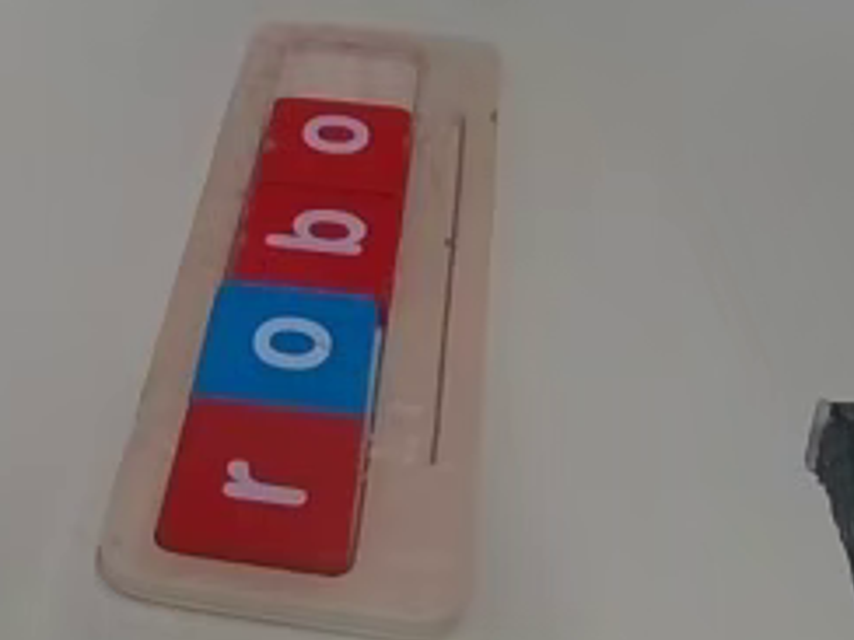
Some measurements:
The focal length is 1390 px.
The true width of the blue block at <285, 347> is 3 cm.
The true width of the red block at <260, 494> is 3 cm.
